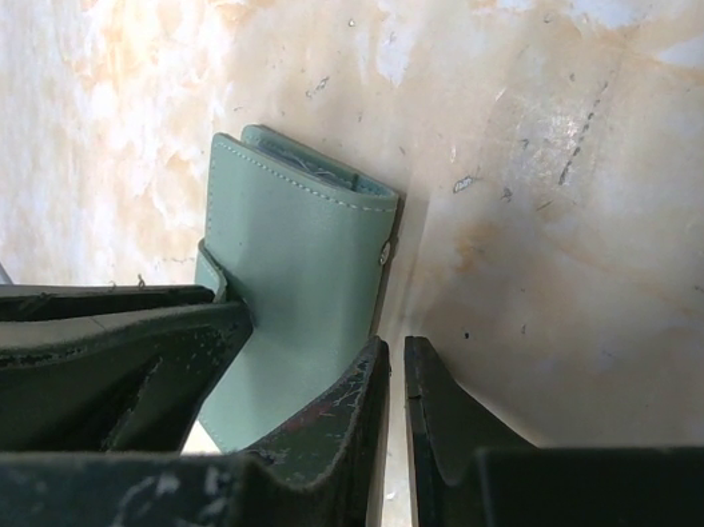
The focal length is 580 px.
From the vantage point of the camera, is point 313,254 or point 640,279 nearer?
point 640,279

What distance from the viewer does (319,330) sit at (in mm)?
162

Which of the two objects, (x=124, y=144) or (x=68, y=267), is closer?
(x=124, y=144)

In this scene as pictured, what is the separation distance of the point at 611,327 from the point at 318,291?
3.05 inches

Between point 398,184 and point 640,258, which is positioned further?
point 398,184

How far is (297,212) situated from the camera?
161 millimetres

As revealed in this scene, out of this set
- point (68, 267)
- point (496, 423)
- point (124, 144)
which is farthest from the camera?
point (68, 267)

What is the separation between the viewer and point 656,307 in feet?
0.342

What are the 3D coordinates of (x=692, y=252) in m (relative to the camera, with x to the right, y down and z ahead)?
(0.062, -0.002, 0.098)

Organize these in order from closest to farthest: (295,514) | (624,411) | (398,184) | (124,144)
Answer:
(295,514) → (624,411) → (398,184) → (124,144)

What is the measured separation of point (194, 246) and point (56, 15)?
19.6 centimetres

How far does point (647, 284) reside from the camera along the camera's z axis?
0.346 ft

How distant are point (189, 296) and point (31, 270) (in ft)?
1.036

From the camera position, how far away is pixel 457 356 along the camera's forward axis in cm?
14.3

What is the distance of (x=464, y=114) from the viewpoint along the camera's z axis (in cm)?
13.5

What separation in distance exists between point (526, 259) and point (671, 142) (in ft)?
0.126

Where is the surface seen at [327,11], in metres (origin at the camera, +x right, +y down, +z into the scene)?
(-0.007, -0.073, 0.169)

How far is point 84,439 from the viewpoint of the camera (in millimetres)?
134

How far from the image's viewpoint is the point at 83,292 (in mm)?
151

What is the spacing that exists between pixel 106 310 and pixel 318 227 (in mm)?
58

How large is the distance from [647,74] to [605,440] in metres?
0.073

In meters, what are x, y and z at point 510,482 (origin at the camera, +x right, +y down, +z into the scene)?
(0.011, 0.015, 0.038)

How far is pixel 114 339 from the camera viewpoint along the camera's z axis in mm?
133
